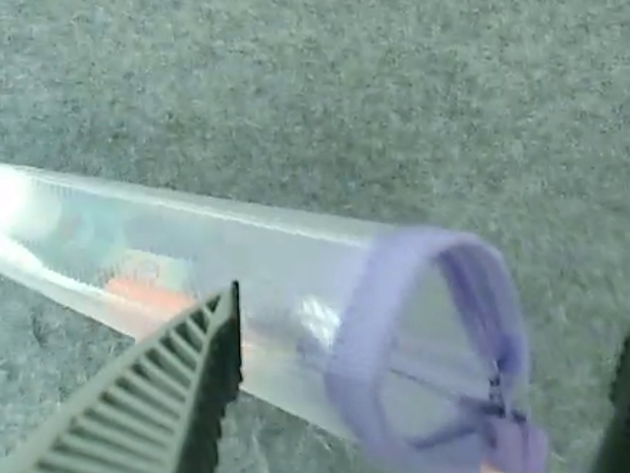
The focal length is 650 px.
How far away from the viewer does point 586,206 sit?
1.238ft

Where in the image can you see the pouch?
(210,253)

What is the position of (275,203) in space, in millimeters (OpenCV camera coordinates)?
(-21, -17, 335)

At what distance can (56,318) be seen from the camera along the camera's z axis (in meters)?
0.30

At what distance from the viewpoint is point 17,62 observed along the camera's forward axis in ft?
1.04

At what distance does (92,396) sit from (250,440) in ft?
0.75

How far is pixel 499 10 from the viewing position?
1.274 feet

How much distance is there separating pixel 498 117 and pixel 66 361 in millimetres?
264

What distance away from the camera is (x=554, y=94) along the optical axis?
0.39 metres

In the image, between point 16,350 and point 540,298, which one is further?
point 540,298

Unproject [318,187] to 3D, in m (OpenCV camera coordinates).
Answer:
(0.002, -0.026, 0.342)

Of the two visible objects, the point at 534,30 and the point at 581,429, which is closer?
the point at 581,429

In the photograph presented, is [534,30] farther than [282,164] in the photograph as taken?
Yes

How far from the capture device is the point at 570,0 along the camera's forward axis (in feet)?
1.31

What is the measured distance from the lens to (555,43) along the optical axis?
393mm

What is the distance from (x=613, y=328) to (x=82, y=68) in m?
0.32

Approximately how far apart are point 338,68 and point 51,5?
155mm

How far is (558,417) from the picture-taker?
350 mm
